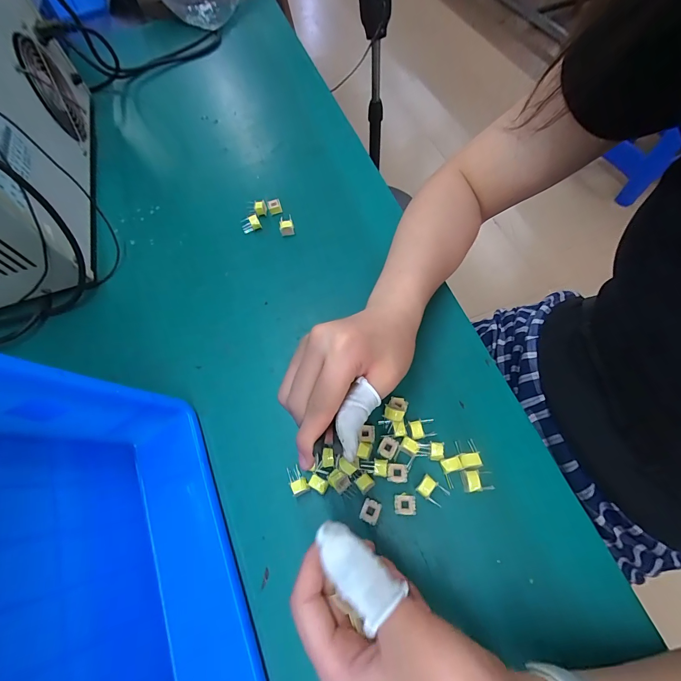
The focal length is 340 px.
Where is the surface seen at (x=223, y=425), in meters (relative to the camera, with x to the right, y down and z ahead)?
(-0.112, 0.081, 0.322)

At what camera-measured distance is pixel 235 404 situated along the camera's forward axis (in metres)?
0.33

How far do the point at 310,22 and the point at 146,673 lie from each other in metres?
2.61

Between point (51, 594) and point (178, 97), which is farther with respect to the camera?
point (178, 97)

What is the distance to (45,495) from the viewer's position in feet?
0.74

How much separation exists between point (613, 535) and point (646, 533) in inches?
1.27

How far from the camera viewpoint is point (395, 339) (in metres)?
0.24

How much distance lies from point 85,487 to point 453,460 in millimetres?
286

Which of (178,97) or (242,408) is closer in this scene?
(242,408)

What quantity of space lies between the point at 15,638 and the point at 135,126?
0.67 m

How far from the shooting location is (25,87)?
403 millimetres

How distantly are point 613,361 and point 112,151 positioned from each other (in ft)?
2.45

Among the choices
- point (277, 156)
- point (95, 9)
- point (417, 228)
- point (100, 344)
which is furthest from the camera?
point (95, 9)

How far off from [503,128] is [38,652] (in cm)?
49.9

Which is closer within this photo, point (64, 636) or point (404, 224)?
point (64, 636)

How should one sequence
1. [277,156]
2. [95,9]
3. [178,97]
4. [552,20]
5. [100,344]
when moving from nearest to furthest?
[100,344]
[277,156]
[178,97]
[95,9]
[552,20]

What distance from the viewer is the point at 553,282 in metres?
1.14

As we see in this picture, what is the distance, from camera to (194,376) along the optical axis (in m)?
0.34

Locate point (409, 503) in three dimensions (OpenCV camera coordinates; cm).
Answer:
(5.5, 13.1, 27.0)

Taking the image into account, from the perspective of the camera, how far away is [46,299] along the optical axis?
39.8 cm

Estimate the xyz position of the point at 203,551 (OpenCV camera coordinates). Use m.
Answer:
(-0.111, 0.171, 0.273)

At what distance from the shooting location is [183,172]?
500mm

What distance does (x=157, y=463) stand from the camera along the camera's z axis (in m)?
0.30
